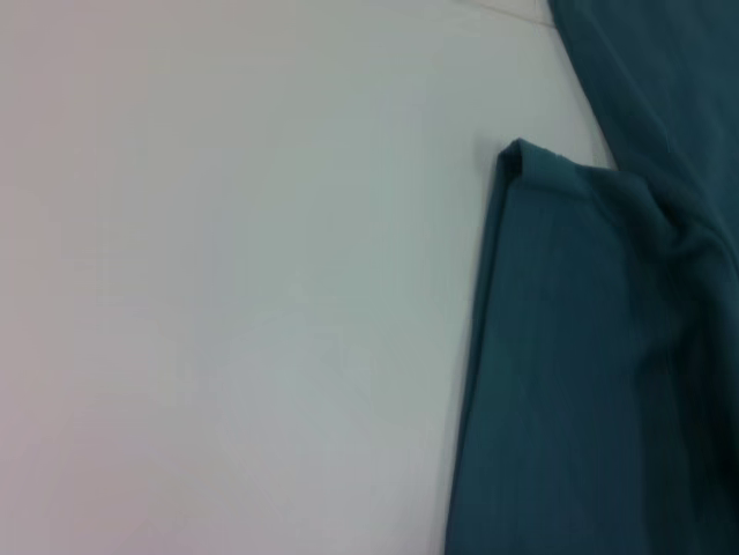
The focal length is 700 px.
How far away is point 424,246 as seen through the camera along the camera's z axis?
9.77 inches

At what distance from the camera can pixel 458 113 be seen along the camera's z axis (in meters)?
0.285

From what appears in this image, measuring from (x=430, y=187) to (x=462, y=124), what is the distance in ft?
0.125

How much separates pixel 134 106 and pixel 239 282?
2.83 inches

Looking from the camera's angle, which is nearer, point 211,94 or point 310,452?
point 310,452

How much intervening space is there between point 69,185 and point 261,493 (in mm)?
109

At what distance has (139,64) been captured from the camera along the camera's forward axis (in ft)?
0.804

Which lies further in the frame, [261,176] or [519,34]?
[519,34]

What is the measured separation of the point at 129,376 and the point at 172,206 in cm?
5.8

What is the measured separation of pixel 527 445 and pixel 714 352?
8.1cm

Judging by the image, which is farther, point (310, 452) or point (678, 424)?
point (678, 424)

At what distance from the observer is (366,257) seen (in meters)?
0.238

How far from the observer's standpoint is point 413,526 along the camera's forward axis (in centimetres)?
20.1

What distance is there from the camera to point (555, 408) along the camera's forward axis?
0.233 meters

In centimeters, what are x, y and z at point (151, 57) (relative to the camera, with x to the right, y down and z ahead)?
(-7.3, -7.9, 24.8)

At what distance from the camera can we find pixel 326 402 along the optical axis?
0.687ft

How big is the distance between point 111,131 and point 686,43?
0.285 metres

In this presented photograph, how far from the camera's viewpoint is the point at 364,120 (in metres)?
0.267

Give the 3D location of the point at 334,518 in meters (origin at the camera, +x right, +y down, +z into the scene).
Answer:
(-0.008, 0.065, 0.195)

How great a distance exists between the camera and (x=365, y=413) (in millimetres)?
212

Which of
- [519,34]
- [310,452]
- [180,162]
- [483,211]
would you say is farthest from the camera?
[519,34]

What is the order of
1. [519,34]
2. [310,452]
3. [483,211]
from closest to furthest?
[310,452] → [483,211] → [519,34]

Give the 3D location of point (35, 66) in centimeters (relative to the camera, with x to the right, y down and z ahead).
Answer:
(-10.6, -7.0, 23.1)
